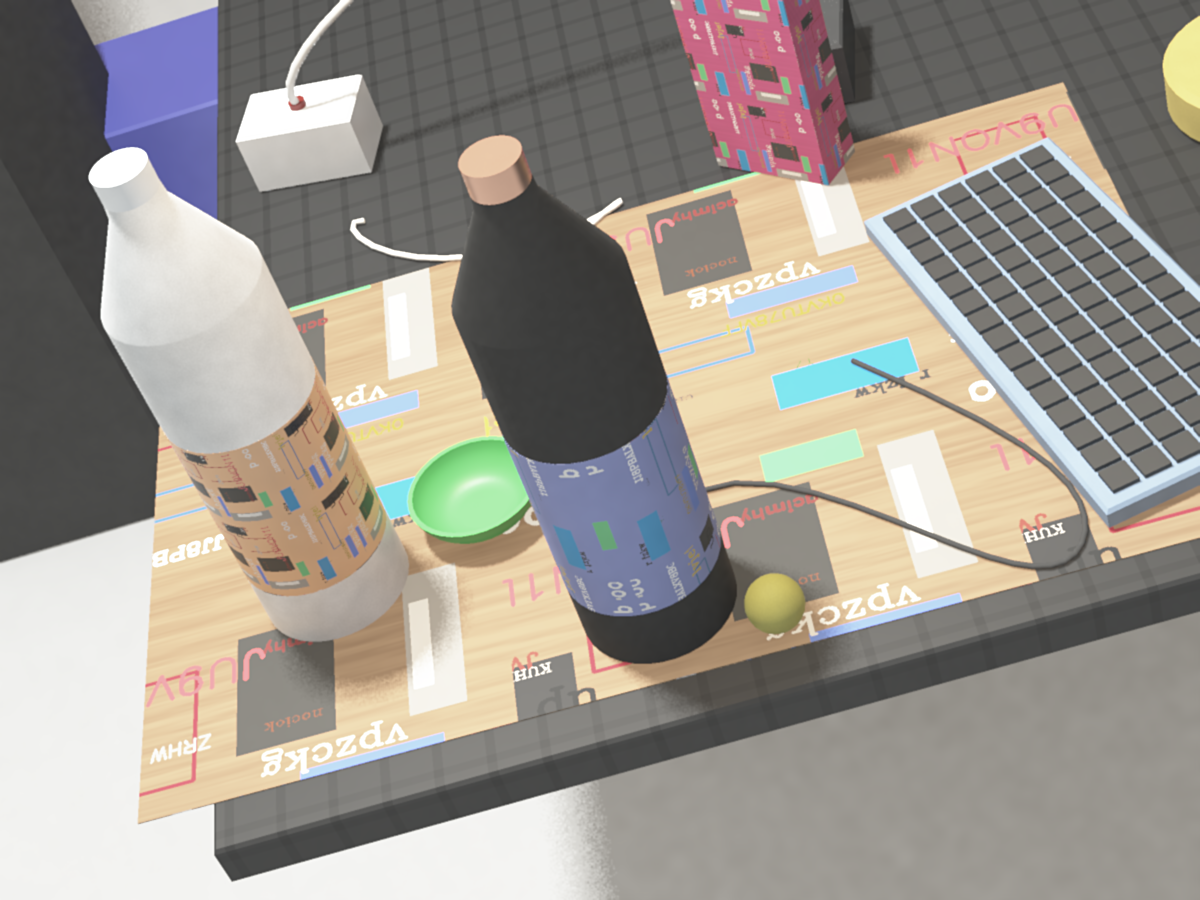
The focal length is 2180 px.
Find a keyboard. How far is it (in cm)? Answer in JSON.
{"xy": [1064, 320], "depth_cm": 124.3}
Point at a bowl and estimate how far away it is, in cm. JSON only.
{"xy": [468, 492], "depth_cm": 129.2}
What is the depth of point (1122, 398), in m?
1.19
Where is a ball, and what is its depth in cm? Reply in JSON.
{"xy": [774, 603], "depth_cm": 113.3}
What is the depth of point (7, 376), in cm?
250.1
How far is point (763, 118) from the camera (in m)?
1.40
